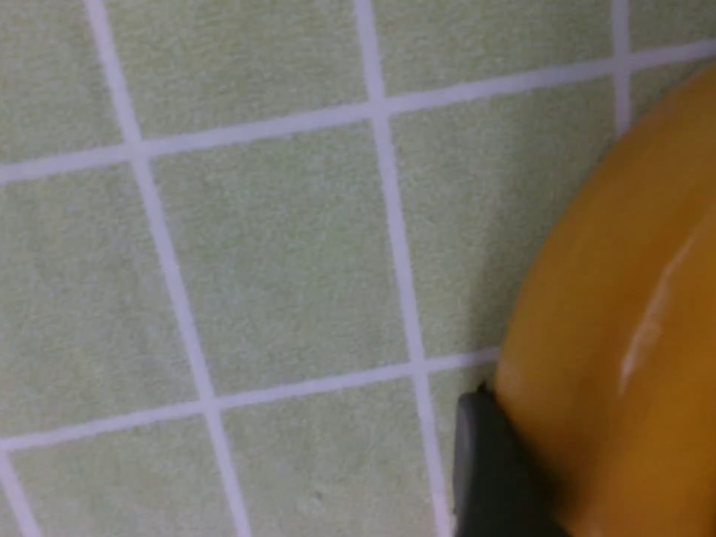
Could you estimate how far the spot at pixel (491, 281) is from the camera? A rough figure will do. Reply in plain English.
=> The spot at pixel (491, 281) appears at a camera distance of 5 in.
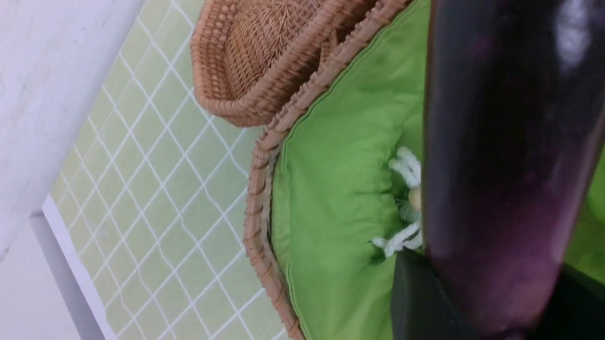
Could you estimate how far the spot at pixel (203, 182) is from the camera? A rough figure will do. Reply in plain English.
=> The spot at pixel (203, 182) appears at a camera distance of 16 in.
